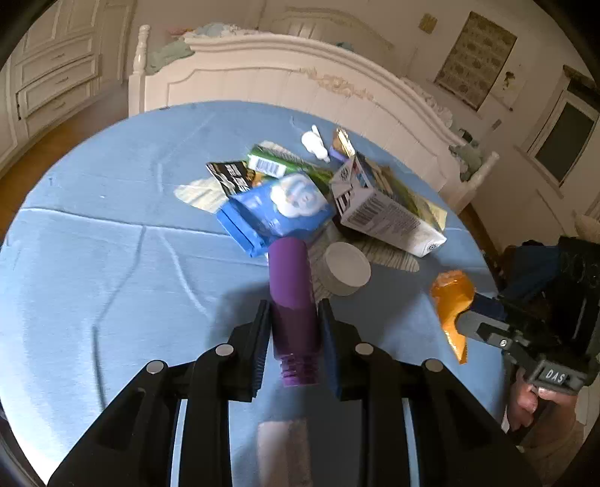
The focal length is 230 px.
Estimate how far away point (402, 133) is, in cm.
88.1
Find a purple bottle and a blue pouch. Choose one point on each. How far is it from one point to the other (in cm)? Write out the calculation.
Purple bottle: pixel (296, 333), depth ≈ 10.5 cm
Blue pouch: pixel (286, 206), depth ≈ 15.8 cm
Gap in the image plane ≈ 7.0 cm
Depth gap = 15.8 - 10.5 = 5.3 cm
Distance = √(gap in the image plane² + depth gap²) = √(7.0² + 5.3²) = 8.8 cm
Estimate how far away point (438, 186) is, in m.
1.074
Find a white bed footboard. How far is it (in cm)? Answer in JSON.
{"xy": [317, 78], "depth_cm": 74.2}
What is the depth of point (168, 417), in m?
0.054
